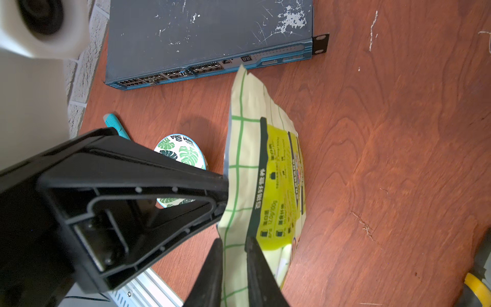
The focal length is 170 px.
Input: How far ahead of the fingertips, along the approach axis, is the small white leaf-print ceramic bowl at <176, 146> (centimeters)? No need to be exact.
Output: 23 centimeters or so.
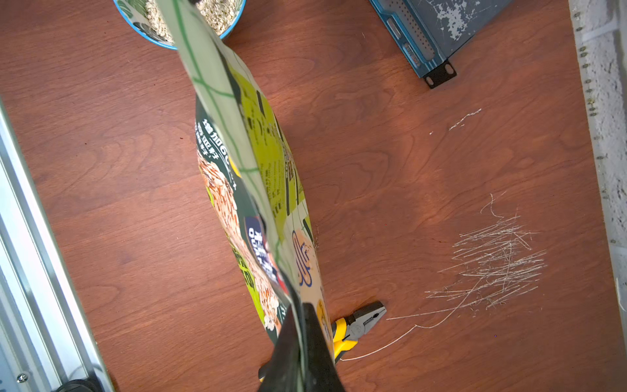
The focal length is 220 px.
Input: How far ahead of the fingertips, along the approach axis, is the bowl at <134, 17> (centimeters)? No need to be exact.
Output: 18 centimeters or so.
